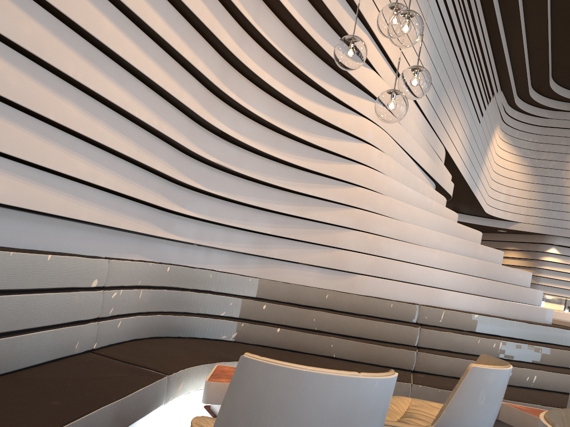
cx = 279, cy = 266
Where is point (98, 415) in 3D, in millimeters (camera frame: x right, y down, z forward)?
(-701, 577, 1906)

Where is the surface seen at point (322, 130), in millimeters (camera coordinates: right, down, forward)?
(326, -1040, 3745)

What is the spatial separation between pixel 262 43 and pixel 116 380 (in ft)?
6.95

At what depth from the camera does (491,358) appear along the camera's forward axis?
2.56 meters

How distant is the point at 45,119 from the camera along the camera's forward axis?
1963 millimetres

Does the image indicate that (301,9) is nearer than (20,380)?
No

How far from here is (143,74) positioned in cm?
230

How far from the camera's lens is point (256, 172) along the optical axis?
3.55 m

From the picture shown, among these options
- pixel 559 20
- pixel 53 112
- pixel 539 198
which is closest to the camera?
pixel 53 112

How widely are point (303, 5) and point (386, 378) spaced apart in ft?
8.08

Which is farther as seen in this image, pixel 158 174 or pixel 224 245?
pixel 224 245

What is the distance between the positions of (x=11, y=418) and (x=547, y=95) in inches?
464

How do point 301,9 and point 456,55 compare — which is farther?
point 456,55

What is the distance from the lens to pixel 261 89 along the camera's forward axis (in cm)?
326

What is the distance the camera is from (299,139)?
3.66 meters

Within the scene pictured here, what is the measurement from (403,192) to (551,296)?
9035 millimetres

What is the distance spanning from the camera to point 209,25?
2498mm

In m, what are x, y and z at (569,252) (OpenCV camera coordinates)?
(6.46, -0.32, 10.92)

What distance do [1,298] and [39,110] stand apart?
0.76 meters

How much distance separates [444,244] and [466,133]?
129 inches

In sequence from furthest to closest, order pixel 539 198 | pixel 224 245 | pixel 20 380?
pixel 539 198 → pixel 224 245 → pixel 20 380

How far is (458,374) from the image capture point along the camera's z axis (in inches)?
157

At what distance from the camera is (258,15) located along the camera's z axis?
110 inches
